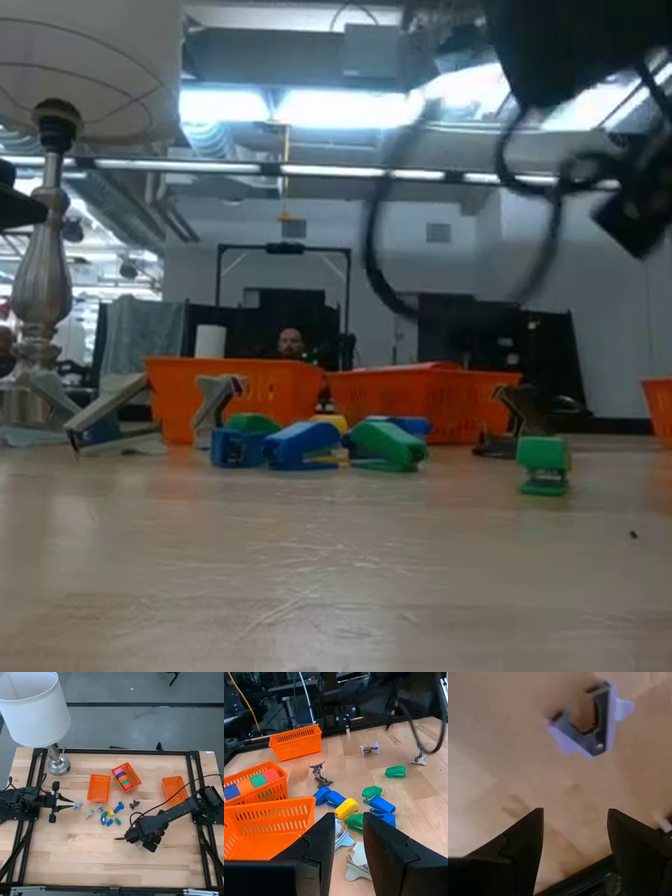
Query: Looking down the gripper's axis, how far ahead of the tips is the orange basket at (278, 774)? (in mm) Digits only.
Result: 291
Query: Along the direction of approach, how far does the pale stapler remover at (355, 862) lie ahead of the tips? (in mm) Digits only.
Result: 74
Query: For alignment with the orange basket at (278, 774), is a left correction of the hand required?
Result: yes
